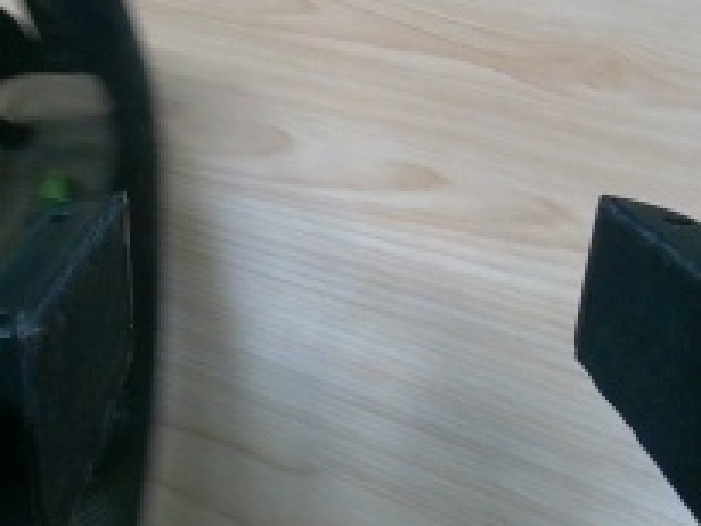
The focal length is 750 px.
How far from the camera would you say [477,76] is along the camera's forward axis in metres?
0.247

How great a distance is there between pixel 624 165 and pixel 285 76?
11.2 centimetres

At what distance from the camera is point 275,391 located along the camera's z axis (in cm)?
19.2

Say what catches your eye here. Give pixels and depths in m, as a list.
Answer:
- pouch (73,148): 0.239 m

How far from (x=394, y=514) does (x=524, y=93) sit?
5.44 inches

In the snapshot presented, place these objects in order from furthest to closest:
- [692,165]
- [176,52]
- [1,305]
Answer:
[176,52] > [692,165] > [1,305]

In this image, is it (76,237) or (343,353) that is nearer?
(76,237)

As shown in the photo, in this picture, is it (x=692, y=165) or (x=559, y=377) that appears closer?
(x=559, y=377)

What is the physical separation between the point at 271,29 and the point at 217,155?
61mm

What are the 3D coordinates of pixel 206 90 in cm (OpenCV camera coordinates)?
(-5.0, -6.0, 25.1)

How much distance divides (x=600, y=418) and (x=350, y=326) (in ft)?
0.212

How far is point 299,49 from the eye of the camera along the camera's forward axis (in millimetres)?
259

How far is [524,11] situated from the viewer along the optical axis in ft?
0.863

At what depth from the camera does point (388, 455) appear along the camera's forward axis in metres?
0.183

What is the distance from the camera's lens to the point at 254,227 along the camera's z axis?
0.220 m

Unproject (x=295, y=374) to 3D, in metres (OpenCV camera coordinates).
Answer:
(-0.015, 0.029, 0.195)

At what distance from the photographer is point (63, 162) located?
23.7 centimetres

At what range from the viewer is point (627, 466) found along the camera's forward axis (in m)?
0.180
